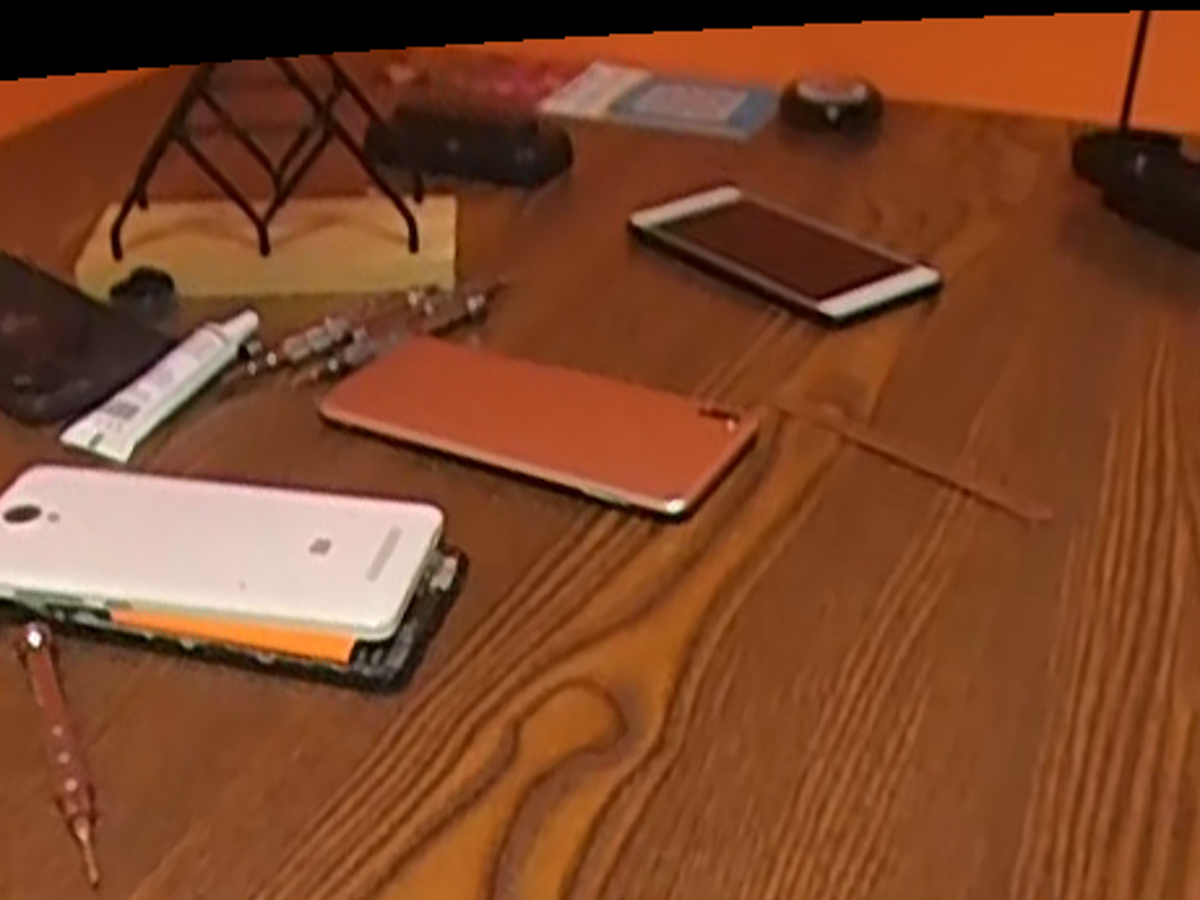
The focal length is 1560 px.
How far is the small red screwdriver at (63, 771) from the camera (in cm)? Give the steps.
Edge pixels: (30, 623), (98, 886)
Real size across the line of sight ≈ 7.6 cm
Size in the image = √((98 − 30)² + (886 − 623)²) = 272 px
Depth = focal length × real size ÷ size in the image = 1560 × 7.6 ÷ 272 = 43.6 cm
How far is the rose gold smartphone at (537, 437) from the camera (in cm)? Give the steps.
Edge pixels: (340, 381), (725, 472)
Real size across the line of sight ≈ 14.7 cm
Size in the image = √((725 − 340)² + (472 − 381)²) = 396 px
Depth = focal length × real size ÷ size in the image = 1560 × 14.7 ÷ 396 = 57.9 cm
